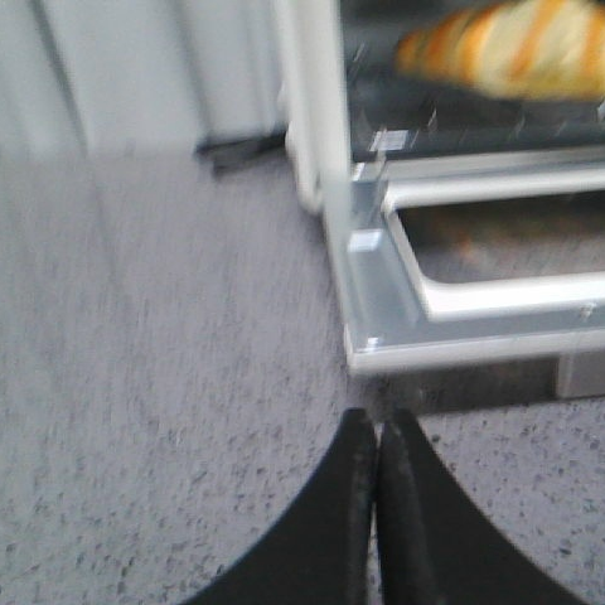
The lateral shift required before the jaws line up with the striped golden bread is 77 mm to the right.
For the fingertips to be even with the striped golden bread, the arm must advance 234 mm.
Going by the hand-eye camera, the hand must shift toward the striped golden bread up.
